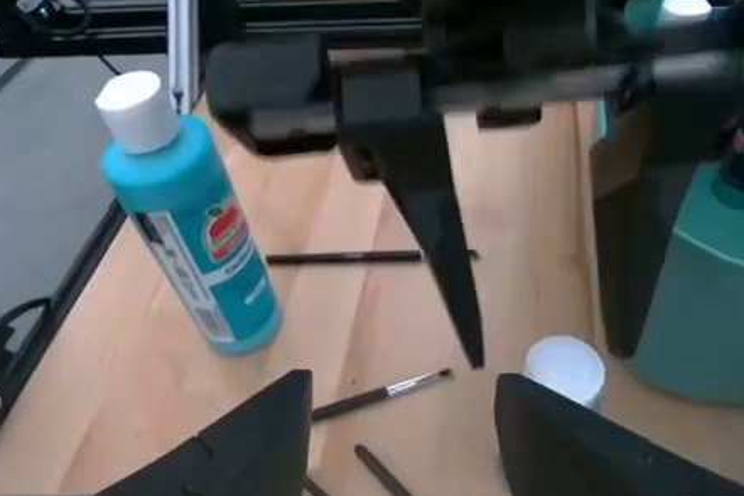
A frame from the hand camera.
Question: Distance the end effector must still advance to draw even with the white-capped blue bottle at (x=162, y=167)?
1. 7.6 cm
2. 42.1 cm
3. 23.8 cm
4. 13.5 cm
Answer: 4.

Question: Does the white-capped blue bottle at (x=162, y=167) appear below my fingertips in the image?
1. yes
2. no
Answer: 2.

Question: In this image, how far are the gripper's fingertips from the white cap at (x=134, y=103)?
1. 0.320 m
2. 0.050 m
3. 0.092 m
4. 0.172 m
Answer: 4.

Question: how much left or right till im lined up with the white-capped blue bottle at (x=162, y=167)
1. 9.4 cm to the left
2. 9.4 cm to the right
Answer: 1.

